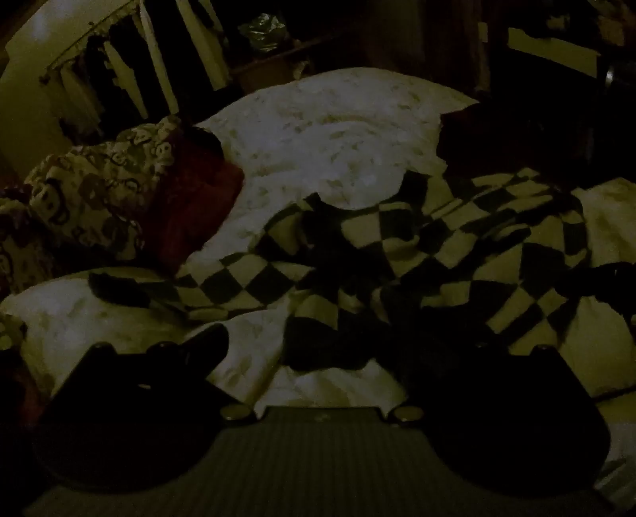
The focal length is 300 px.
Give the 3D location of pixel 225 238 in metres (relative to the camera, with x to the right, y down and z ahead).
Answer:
(-0.180, -0.042, 0.539)

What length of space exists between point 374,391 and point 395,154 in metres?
0.42

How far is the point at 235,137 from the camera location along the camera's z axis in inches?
32.62

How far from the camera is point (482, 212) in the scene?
33.1 centimetres

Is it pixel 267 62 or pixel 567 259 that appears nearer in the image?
pixel 567 259

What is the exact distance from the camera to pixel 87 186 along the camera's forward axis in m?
0.36

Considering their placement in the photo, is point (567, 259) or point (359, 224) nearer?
point (567, 259)

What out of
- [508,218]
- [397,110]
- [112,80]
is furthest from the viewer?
[112,80]

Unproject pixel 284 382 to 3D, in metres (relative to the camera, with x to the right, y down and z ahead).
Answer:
(-0.033, 0.107, 0.246)

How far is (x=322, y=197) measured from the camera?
515mm

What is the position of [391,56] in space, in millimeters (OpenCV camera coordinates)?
(497, -1442, 1708)

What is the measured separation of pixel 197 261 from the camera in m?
0.50

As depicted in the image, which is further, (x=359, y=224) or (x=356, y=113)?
(x=356, y=113)

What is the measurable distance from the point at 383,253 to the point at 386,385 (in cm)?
14.1

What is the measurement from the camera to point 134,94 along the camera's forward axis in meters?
1.30

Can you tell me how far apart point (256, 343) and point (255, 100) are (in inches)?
35.73

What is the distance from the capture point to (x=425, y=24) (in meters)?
1.49

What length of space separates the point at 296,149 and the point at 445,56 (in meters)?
1.71

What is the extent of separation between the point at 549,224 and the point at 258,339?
34.1cm

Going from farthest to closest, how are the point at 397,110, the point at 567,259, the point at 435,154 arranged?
the point at 397,110
the point at 435,154
the point at 567,259

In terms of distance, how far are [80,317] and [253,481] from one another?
0.982 ft

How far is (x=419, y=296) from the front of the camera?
0.28 metres

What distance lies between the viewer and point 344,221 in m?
0.37
